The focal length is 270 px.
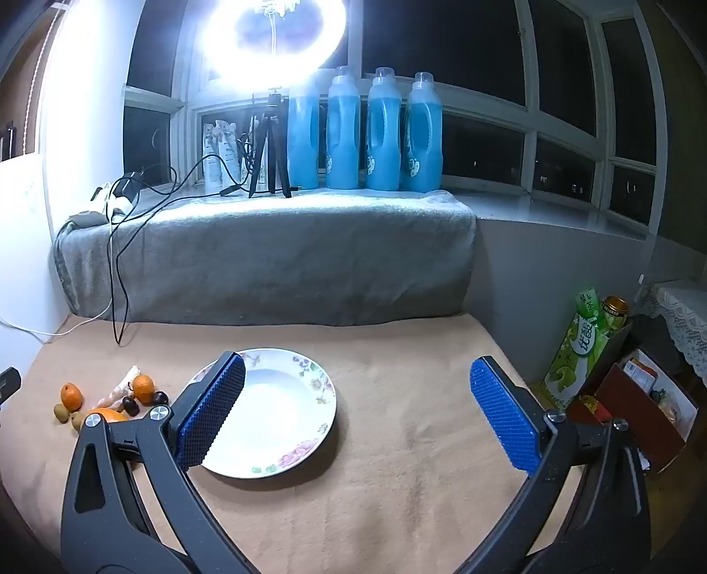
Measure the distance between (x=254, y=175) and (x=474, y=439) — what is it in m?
0.54

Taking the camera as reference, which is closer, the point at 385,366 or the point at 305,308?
the point at 385,366

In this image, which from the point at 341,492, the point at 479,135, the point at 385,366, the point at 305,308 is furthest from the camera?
the point at 479,135

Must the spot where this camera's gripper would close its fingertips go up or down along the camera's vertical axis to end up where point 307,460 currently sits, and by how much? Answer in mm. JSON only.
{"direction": "down", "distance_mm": 136}

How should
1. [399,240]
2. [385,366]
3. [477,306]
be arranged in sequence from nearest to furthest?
[385,366] → [399,240] → [477,306]

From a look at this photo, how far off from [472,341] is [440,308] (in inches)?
3.22

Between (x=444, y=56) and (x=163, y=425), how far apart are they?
1.36 m

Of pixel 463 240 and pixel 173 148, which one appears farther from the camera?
pixel 173 148

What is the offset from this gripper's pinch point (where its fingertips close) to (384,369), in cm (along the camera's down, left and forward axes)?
(8.0, -3.6, 20.6)

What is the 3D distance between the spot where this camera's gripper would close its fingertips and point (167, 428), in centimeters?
9.2

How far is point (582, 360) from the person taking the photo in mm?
440

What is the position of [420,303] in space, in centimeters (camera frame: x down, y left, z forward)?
(3.9, -10.2, 42.4)

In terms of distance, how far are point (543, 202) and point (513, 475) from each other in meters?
1.02

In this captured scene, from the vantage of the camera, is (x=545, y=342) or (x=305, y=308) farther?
(x=545, y=342)

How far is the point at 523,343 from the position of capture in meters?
0.51

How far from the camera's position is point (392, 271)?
15.64 inches

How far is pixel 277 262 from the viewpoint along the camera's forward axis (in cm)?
37.7

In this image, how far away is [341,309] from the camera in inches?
16.57

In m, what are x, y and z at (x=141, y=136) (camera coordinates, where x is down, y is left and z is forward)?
(-0.530, 0.793, 0.669)

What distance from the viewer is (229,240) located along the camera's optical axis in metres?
0.35

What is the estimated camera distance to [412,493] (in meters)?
0.18

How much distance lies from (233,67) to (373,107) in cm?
31.9

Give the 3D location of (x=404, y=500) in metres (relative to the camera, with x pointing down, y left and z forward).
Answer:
(0.192, -0.043, 0.176)

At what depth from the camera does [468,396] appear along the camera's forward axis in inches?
11.22

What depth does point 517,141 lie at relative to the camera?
104.3 centimetres

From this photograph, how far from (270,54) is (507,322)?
0.68 metres

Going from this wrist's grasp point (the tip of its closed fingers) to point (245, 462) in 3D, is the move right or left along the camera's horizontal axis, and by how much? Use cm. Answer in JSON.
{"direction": "left", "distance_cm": 10.3}
